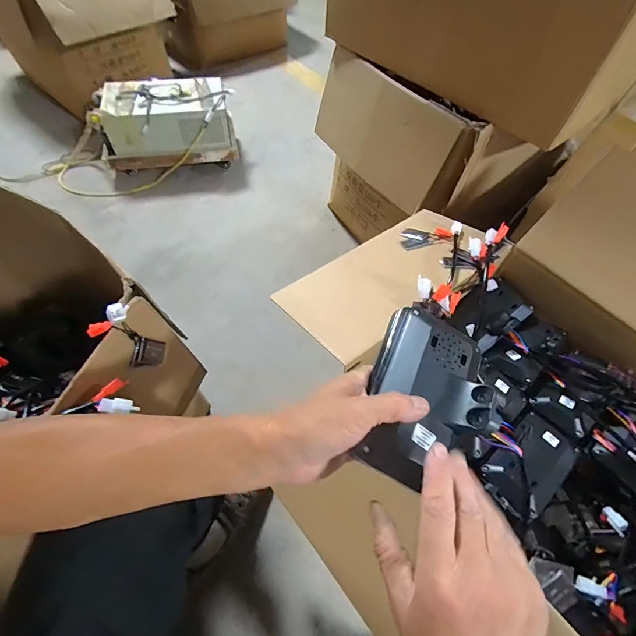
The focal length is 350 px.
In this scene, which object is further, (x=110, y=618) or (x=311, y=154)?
(x=311, y=154)

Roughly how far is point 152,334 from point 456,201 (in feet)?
2.27

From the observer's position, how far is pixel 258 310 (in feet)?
3.27

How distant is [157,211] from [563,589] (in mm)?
1423

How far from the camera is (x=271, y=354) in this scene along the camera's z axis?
3.092ft

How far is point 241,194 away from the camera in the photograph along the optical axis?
135.9cm

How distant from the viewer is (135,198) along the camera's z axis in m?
1.28

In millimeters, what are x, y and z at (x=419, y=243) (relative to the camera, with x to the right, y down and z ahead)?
(198, -144, 684)

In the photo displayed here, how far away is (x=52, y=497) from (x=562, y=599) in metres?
0.61

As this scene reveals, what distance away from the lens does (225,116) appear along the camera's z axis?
1.25 meters

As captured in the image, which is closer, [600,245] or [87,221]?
[600,245]

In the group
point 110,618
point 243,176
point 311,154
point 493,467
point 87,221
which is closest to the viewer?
point 110,618

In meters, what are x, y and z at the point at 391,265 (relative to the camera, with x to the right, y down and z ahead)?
(0.136, -0.097, 0.652)

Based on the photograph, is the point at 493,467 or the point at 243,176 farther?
the point at 243,176

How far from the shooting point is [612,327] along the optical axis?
1.983 feet

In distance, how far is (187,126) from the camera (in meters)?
1.22

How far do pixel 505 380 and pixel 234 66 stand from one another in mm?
2197

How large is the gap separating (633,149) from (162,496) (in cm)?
93.8

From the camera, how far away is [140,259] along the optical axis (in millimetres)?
1143

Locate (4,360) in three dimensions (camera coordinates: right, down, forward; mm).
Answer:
(-524, 72, 589)

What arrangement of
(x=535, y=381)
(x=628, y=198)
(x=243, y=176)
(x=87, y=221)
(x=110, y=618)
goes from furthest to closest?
(x=243, y=176) → (x=87, y=221) → (x=628, y=198) → (x=535, y=381) → (x=110, y=618)

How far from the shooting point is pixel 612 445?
1.770 feet

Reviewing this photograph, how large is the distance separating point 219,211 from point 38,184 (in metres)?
0.73
